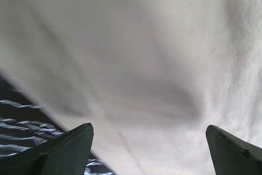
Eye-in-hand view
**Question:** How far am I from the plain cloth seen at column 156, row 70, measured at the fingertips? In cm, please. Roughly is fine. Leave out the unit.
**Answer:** 5

